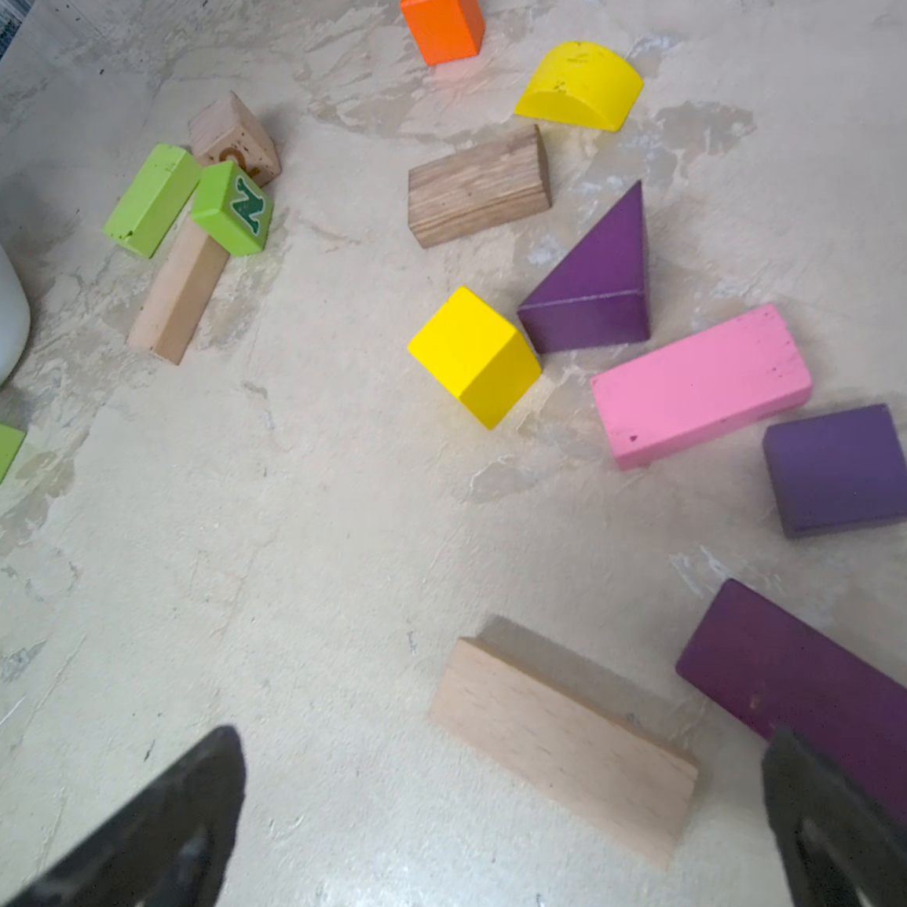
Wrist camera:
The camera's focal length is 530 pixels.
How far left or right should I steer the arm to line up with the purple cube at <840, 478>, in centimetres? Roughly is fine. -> 9cm right
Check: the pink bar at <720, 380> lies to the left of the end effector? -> no
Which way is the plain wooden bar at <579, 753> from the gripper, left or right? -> right
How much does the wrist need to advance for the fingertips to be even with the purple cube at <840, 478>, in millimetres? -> approx. 68mm
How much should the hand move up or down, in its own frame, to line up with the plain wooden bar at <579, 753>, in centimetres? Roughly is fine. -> 5cm down
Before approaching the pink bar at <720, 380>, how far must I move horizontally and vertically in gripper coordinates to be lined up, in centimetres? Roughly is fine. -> 7cm right; 4cm up
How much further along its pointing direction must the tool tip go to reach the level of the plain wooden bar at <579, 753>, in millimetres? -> approx. 37mm
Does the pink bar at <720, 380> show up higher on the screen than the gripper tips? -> yes
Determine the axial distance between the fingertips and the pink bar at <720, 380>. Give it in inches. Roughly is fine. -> approx. 4in
